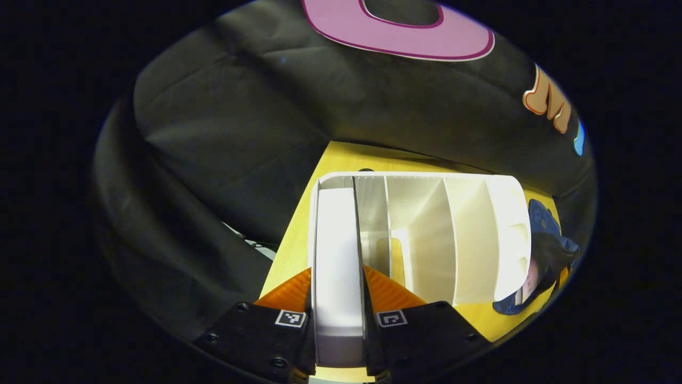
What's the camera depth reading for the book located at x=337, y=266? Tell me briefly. 10.7 cm, roughly.
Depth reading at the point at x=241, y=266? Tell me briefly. About 44.5 cm.
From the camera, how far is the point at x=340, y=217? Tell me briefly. 13.4 cm or so.
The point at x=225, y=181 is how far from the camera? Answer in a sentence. The point at x=225, y=181 sits about 34.2 cm away.
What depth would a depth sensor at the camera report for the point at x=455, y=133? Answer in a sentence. It's 26.4 cm away.
